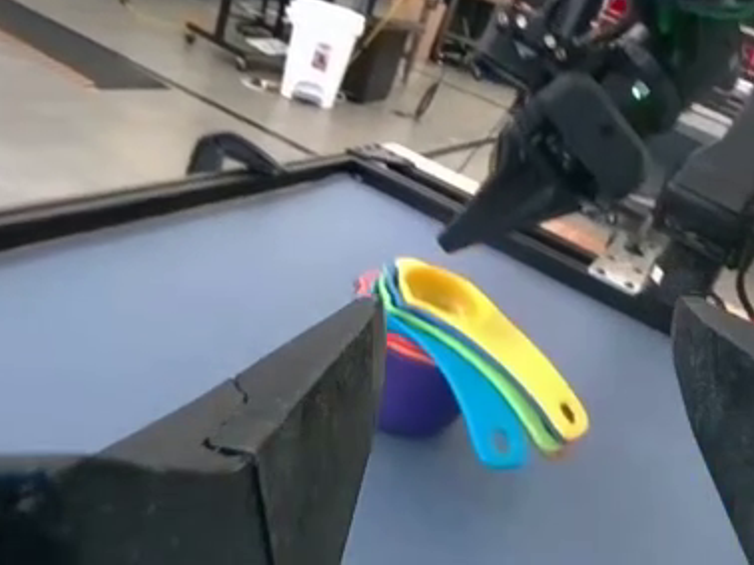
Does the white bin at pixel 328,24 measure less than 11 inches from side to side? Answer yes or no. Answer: no
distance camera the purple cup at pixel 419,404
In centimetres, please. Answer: The camera is 33.5 centimetres from the purple cup at pixel 419,404.
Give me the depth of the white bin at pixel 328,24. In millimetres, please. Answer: Looks like 3889 millimetres.
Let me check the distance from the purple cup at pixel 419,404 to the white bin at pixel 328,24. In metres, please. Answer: I'd say 3.852 metres.
